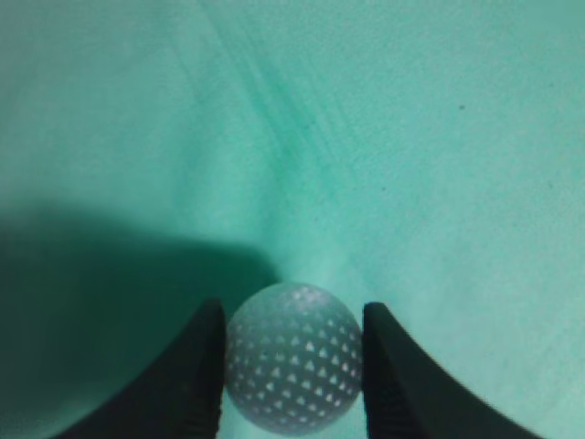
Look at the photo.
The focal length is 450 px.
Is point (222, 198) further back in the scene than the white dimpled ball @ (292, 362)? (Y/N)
Y.
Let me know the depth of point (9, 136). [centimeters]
16.7 centimeters.
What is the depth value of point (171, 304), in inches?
6.3 inches.
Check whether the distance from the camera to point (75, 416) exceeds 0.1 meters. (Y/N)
Y.
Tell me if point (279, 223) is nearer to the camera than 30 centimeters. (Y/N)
Y.
